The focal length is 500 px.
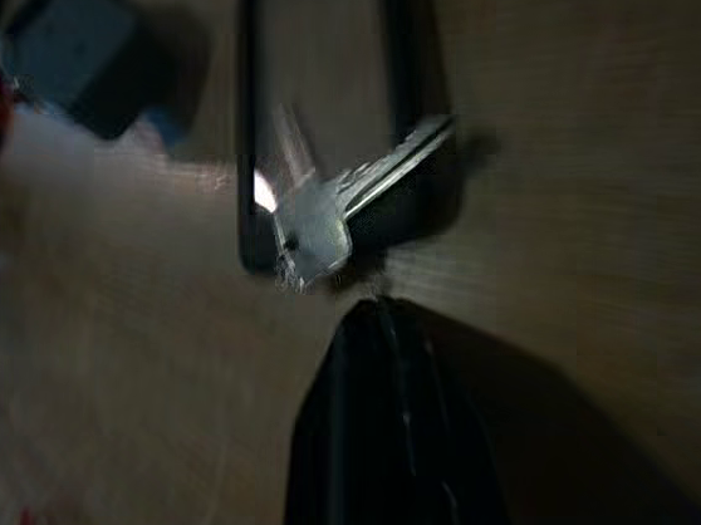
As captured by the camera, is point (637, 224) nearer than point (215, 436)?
Yes

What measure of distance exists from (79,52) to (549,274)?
0.575 ft

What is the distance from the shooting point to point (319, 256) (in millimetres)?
111

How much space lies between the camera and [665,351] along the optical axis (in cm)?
8.0

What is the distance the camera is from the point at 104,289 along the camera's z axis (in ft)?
0.67

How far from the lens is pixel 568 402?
8.8cm

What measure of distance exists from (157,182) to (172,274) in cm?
3.7

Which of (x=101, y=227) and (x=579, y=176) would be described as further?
(x=101, y=227)

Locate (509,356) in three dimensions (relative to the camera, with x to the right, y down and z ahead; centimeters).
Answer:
(3.0, 1.8, 9.6)

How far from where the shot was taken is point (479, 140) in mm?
101

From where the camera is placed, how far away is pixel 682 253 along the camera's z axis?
0.259 feet

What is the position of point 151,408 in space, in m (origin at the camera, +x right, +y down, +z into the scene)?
(-0.067, 0.049, 0.169)

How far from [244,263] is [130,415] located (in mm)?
83

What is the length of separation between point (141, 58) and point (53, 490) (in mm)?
186

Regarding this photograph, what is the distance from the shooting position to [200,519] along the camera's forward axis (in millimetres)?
145

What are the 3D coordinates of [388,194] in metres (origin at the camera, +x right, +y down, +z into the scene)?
(0.008, -0.015, 0.107)

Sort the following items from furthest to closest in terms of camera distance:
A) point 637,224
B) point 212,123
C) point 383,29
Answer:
point 212,123, point 383,29, point 637,224

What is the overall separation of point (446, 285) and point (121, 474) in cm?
14.5

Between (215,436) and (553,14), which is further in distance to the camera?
(215,436)

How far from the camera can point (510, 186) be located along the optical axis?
0.10 meters

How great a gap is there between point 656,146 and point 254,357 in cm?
10.3

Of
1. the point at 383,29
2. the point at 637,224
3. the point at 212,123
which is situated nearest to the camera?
the point at 637,224

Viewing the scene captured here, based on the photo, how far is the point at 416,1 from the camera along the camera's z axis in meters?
0.11
